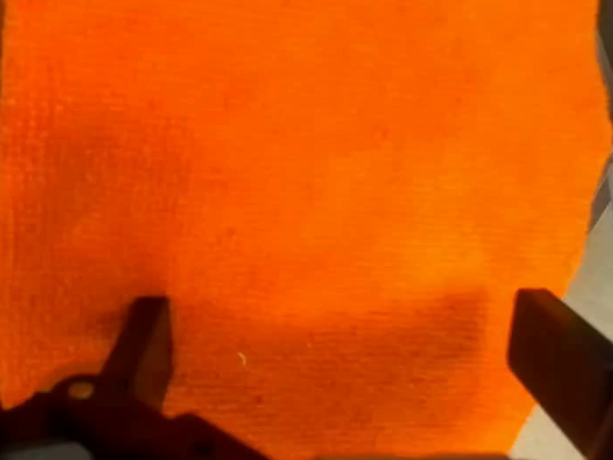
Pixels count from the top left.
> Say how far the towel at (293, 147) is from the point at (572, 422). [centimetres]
8.7 centimetres.
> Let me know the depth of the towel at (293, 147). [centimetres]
16.2 centimetres.
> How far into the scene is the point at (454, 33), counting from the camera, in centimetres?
17.5 centimetres.
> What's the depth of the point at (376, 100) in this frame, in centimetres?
16.9 centimetres.
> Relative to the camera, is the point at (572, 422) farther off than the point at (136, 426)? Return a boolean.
True
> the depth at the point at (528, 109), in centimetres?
18.7 centimetres.
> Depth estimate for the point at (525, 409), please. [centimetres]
19.6 centimetres.
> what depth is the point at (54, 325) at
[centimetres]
14.7 centimetres.
